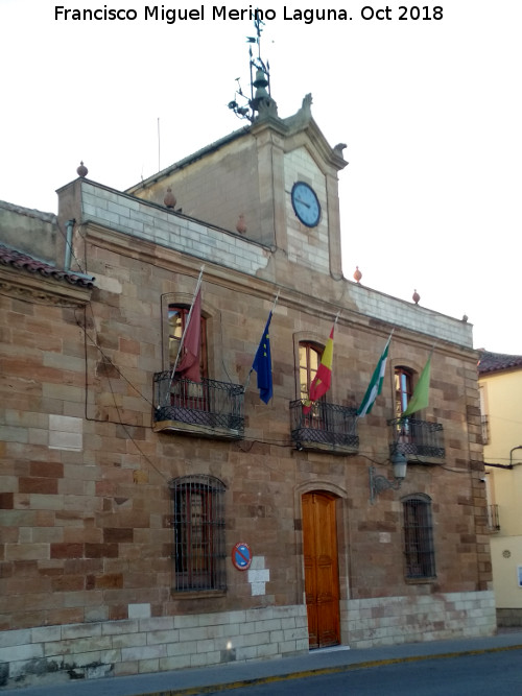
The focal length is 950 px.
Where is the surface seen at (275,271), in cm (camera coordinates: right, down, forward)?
(28, -149, 1862)

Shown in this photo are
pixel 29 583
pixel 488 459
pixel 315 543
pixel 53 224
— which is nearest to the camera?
pixel 29 583

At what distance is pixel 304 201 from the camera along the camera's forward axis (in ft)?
65.5

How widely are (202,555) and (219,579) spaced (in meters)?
0.55

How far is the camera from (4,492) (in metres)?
13.0

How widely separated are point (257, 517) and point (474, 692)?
229 inches

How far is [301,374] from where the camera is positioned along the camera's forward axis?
19.0 m

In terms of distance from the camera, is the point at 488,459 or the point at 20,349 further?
the point at 488,459

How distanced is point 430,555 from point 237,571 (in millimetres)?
6371

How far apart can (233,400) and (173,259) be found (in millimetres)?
2663

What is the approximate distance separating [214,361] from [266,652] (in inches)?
201

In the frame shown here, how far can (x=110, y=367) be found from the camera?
1484cm

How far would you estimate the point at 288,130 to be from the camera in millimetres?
19688

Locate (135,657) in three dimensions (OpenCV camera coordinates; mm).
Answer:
(-1871, 4611, 14141)

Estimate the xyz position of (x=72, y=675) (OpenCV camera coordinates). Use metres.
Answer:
(-2.62, 4.56, 13.22)

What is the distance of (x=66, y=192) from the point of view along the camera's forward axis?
1541 centimetres

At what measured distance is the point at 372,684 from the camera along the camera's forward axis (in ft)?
43.4

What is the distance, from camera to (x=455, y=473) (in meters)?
22.4

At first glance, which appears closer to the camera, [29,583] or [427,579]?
[29,583]

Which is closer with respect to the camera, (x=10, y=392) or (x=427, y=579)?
(x=10, y=392)

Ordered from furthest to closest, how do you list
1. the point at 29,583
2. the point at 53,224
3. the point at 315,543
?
the point at 315,543 → the point at 53,224 → the point at 29,583

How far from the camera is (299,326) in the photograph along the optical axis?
743 inches

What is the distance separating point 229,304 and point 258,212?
108 inches
